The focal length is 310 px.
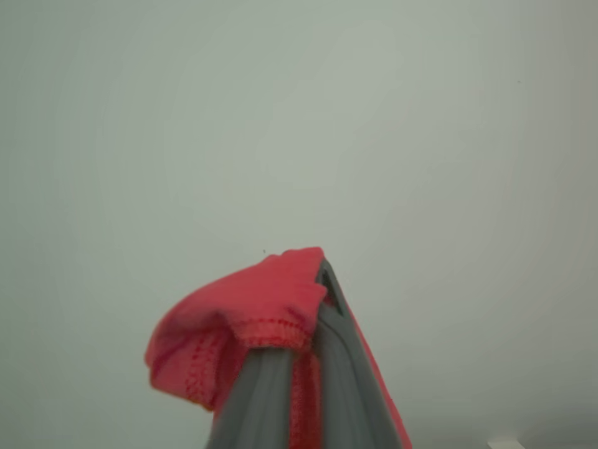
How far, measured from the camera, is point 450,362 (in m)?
0.589

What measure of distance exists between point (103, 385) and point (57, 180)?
1.294ft

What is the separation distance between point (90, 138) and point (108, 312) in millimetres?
313

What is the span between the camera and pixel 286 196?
554mm

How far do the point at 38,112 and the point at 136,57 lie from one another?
0.194 m

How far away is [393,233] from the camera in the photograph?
0.562 m

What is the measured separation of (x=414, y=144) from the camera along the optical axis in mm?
545

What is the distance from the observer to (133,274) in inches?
22.12

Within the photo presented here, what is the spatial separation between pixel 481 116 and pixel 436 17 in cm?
18.3

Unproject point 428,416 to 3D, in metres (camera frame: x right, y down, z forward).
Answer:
(0.273, 0.408, 0.602)

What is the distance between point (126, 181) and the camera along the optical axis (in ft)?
1.793

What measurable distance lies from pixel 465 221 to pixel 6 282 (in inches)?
33.82

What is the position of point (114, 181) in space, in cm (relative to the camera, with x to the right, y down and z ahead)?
(-32.2, -7.4, 54.6)

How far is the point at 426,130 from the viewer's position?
1.782ft

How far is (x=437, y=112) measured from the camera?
0.540 meters

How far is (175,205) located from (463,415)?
0.723 metres

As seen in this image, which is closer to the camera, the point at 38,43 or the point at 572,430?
the point at 38,43

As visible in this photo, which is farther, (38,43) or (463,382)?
(463,382)

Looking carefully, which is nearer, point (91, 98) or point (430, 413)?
point (91, 98)

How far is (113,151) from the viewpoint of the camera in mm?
541

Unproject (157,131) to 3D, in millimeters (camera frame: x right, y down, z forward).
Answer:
(-241, -158, 539)
